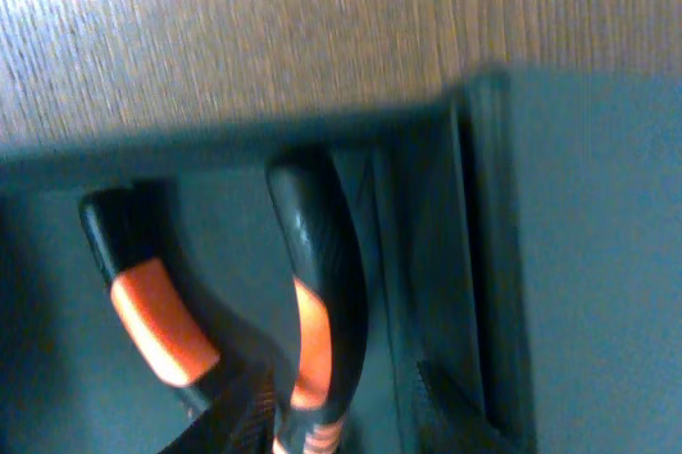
Input: Distance the end effector must still advance to come level with the orange strip located at (180, 353)? No need to be exact.
Output: Looks like 33mm.
Input: Sideways adjustment for the orange strip located at (180, 353)? No need to be exact.
Output: I'd say 53mm to the left.
